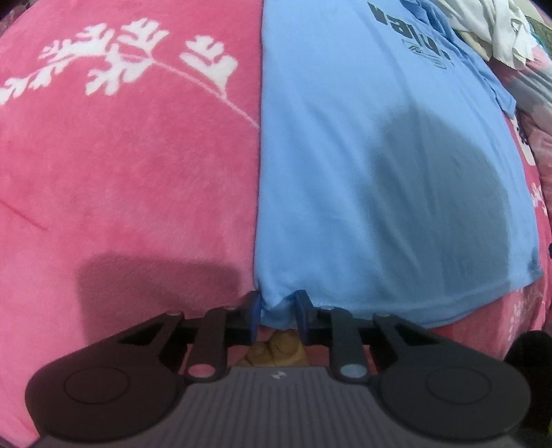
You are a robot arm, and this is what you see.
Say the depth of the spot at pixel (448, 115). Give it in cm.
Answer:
21.4 centimeters.
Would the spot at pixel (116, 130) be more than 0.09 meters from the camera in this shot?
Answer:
Yes.
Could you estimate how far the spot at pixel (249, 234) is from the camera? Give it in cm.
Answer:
14.1 centimeters.
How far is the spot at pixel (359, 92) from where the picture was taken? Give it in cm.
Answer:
17.4 centimeters.
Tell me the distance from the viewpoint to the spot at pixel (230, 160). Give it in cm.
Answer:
13.8 centimeters.
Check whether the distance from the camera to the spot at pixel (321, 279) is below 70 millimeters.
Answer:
No.
